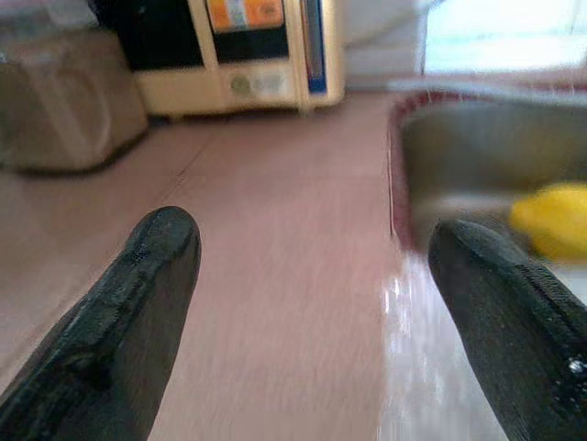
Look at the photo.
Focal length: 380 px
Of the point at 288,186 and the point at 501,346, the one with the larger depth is the point at 288,186.
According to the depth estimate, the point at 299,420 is 0.147 m from the camera.
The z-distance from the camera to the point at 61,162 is 0.337 m.
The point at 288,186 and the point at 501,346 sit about 0.238 m from each other.
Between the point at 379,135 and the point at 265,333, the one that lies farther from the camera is the point at 379,135.
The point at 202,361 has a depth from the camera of 0.174 m.
